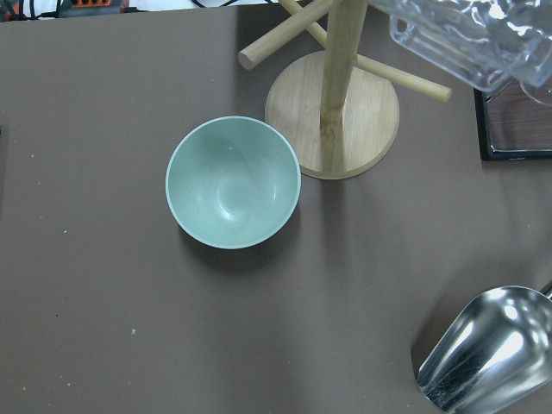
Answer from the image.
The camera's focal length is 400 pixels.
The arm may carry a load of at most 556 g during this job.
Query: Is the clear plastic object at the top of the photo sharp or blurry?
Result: Somewhat blurry
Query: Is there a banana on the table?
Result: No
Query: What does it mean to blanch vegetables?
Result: Boil briefly, then cool in ice water
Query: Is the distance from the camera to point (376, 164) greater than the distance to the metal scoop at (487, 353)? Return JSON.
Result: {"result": true}
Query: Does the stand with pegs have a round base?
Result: Yes, the stand with pegs has a round base.
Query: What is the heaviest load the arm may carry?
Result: 556 g
